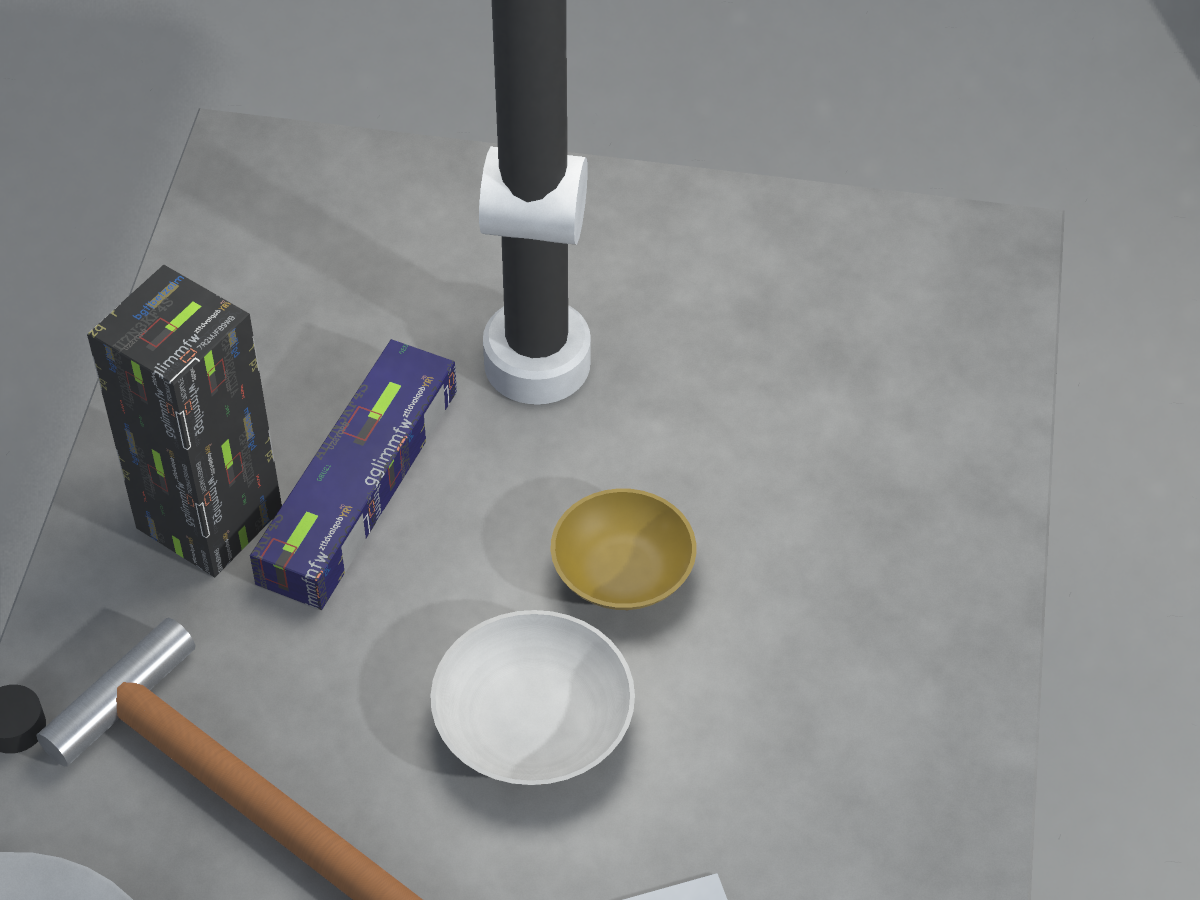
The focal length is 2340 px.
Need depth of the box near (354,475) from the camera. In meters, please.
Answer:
about 1.54 metres
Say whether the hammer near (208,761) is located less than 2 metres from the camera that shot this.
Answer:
yep
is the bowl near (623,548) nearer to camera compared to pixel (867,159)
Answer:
yep
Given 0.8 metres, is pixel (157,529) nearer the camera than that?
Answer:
nope
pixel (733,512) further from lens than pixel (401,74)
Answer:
nope
